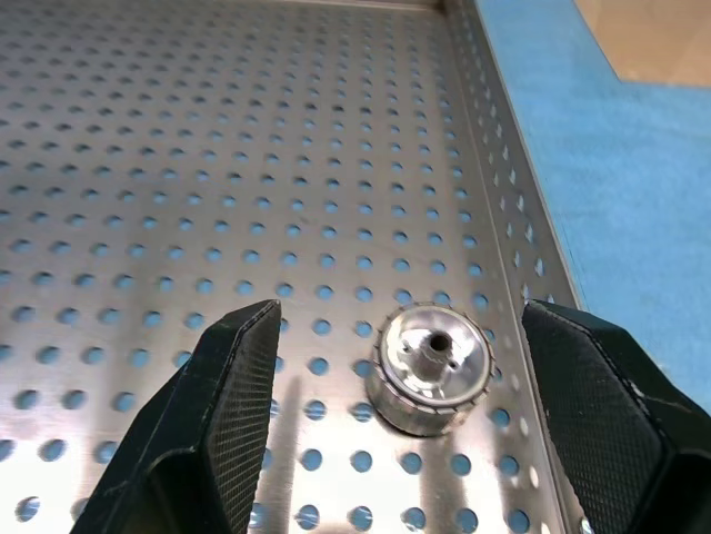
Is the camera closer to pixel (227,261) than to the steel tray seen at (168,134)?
Yes
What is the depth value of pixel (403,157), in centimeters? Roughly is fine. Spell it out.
Twenty-two centimetres
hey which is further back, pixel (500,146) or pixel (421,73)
Pixel (421,73)
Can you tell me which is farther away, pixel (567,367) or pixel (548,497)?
Pixel (548,497)
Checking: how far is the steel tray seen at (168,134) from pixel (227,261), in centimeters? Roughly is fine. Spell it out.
Nine centimetres
